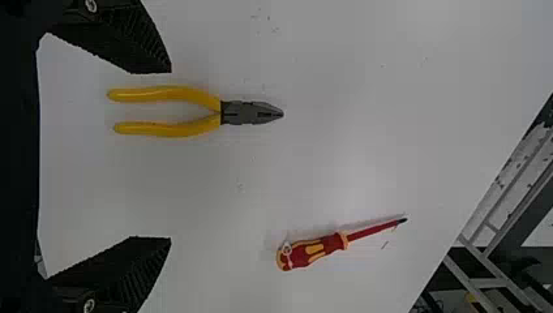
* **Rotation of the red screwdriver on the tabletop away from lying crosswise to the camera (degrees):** 4°
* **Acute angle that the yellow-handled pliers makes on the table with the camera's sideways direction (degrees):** 5°
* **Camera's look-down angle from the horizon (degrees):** 58°
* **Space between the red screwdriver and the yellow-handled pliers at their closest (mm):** 179mm
